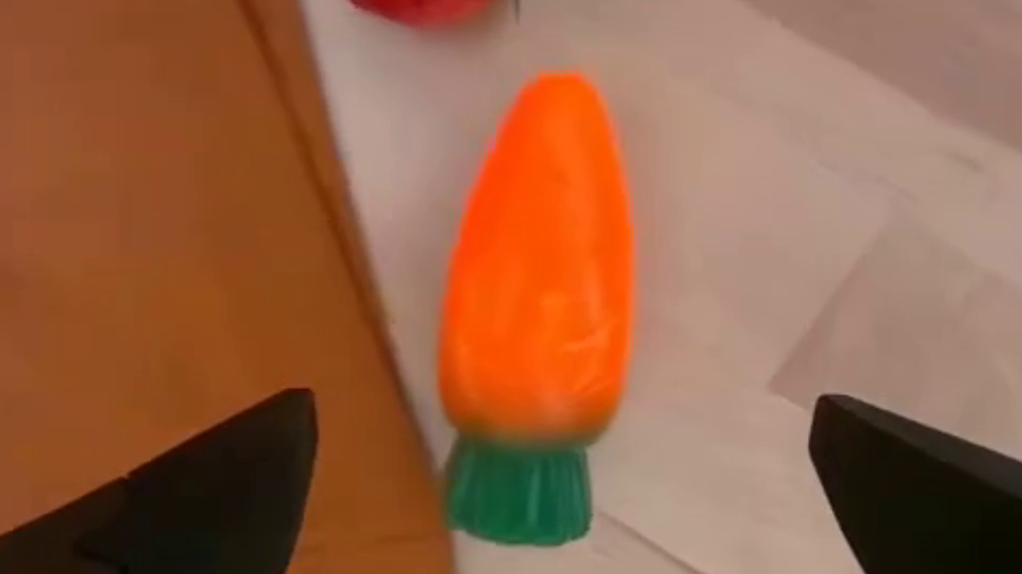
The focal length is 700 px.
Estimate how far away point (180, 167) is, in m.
0.161
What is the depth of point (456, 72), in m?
0.155
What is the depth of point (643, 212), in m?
0.156
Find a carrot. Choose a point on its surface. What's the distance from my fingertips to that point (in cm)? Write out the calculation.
Where the fingertips would meet: pixel (559, 422), depth ≈ 10.9 cm
Carrot: pixel (540, 309), depth ≈ 12.4 cm
Ahead = object depth − fingertip depth = 12.4 − 10.9 = 1.5 cm
Right of the fingertips ≈ -0.2 cm
Down from the fingertips ≈ -1.7 cm
Distance = √(ahead² + right² + down²) = √(1.5² + (-0.2)² + (-1.7)²) = 2.3 cm
